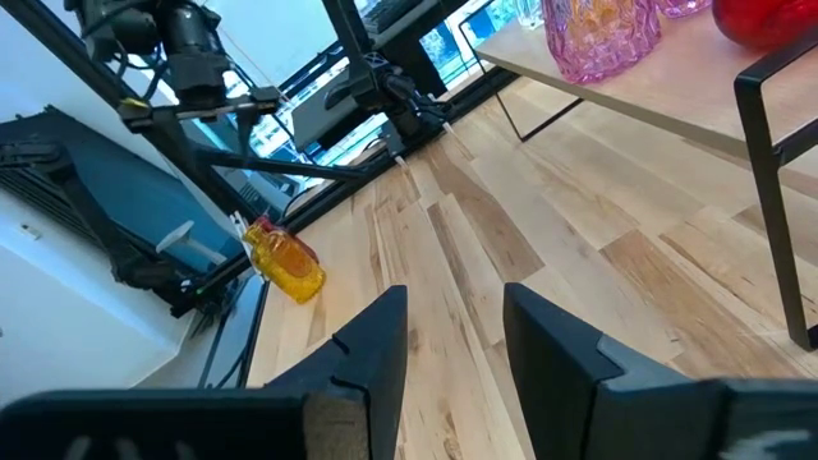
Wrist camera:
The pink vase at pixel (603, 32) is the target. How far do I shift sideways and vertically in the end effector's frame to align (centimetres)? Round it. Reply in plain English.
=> In the gripper frame, pointing the fingers straight at the pink vase at pixel (603, 32) calls for a shift of 11 cm to the right and 8 cm up.
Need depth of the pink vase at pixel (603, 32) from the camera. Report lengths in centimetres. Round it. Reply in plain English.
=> The z-distance from the camera to the pink vase at pixel (603, 32) is 27 cm.
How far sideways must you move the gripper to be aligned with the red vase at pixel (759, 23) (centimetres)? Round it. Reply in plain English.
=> Taken left-right from the claw, the red vase at pixel (759, 23) is located 15 cm to the right.
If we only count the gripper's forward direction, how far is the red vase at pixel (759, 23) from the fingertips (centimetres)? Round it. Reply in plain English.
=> The along-axis distance from the fingertips to the red vase at pixel (759, 23) works out to 12 cm.
